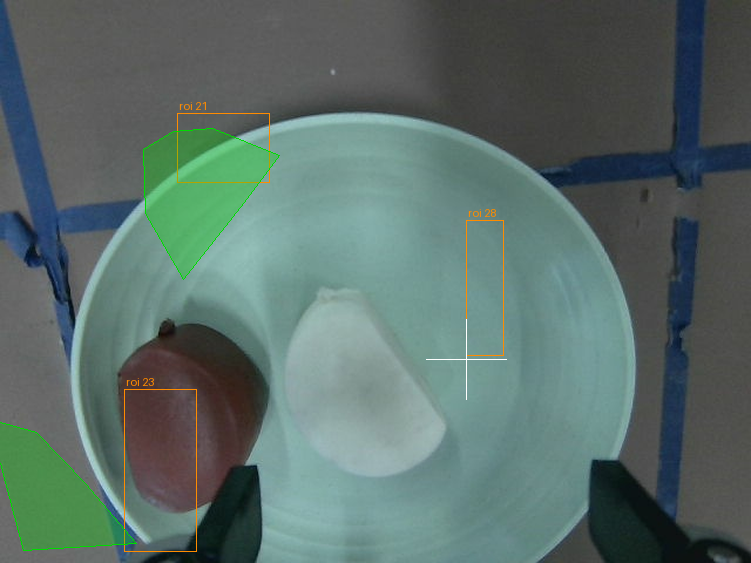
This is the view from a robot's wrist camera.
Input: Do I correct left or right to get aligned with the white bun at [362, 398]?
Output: left
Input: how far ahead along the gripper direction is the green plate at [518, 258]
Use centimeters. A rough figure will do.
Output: 5
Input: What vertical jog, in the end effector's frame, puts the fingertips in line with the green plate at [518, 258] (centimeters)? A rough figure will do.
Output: up 6
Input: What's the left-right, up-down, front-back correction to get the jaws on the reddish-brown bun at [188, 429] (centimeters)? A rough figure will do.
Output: left 8 / up 1 / forward 2
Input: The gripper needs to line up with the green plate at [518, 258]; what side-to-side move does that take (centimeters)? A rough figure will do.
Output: right 4
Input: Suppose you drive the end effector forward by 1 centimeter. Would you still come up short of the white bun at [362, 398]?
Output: Yes
